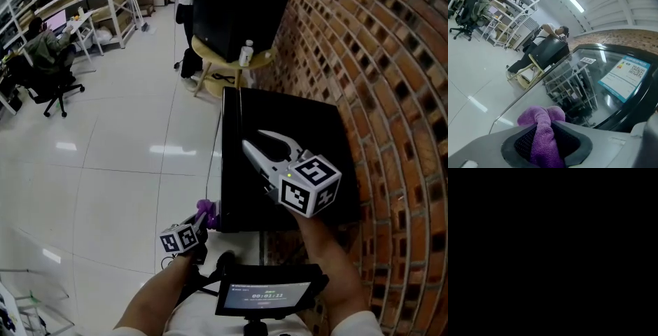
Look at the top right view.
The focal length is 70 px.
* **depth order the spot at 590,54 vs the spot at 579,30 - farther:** The spot at 579,30.
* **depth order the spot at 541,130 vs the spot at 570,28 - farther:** The spot at 570,28.
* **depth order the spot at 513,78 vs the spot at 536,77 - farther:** The spot at 513,78.
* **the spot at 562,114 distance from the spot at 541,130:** 0.048 m.
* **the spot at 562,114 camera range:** 0.112 m.
